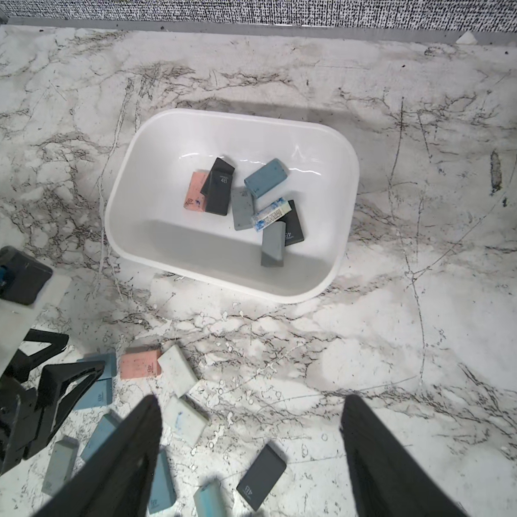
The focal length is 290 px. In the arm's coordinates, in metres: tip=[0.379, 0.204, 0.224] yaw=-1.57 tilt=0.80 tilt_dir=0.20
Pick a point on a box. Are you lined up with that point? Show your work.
Box: pixel (119, 210)
Where the gripper would land, going straight down: (296, 373)
Error right in the picture ≈ -0.183 m
Error up in the picture ≈ 0.155 m
Picture right, in the arm's axes = (cos(yaw), sin(yaw)) = (cos(-1.57), sin(-1.57)) = (0.001, -1.000)
Picture up, in the arm's axes = (-sin(yaw), cos(yaw)) = (1.000, 0.001)
Move = error right * picture right + error up * picture up = -0.183 * (0.001, -1.000) + 0.155 * (1.000, 0.001) = (0.155, 0.183) m
Target = tip + move = (0.379, 0.204) + (0.155, 0.183) = (0.534, 0.387) m
Distance to move = sqrt(0.155^2 + 0.183^2) = 0.240 m
Lined up (within 0.02 m)? 0.240 >= 0.02, so no
